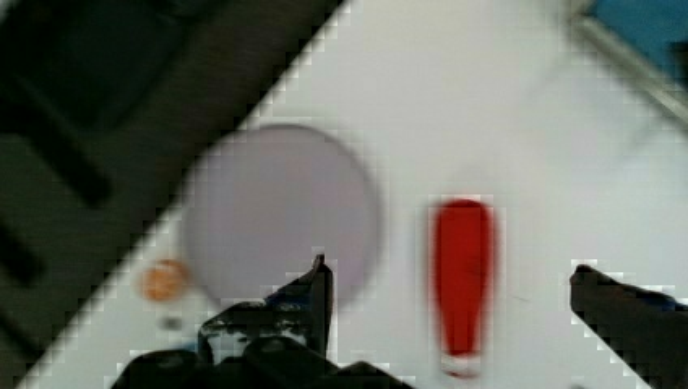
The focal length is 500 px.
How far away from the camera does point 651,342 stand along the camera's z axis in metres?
0.13

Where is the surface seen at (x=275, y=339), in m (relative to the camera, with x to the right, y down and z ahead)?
(-0.016, 0.031, 0.103)

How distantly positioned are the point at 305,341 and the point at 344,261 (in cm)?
42.7

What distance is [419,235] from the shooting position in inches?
21.45

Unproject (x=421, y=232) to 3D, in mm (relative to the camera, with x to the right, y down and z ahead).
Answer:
(76, 47, 545)

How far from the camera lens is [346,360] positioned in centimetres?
53.5

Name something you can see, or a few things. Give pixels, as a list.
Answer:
- Ketchup [461, 281]
- table [502, 122]

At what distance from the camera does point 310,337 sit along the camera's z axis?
4.44 inches

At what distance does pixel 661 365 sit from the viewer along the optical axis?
0.12 metres

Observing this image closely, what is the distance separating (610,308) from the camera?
5.77 inches

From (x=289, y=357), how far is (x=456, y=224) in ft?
1.46

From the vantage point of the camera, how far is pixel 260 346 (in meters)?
0.10

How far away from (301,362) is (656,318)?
0.295ft

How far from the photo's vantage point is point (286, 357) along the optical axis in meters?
0.10
